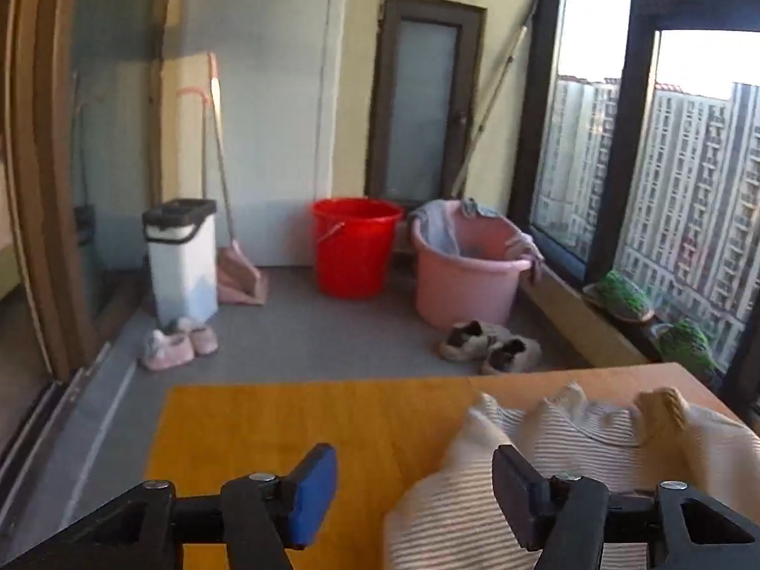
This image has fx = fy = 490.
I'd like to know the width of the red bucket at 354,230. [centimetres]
26.8 cm.
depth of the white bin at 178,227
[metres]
1.248 m.
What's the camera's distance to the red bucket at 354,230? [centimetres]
157.6 cm.
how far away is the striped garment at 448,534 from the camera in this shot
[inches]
9.0 in.
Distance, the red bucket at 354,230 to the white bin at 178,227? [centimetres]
58.1 cm.
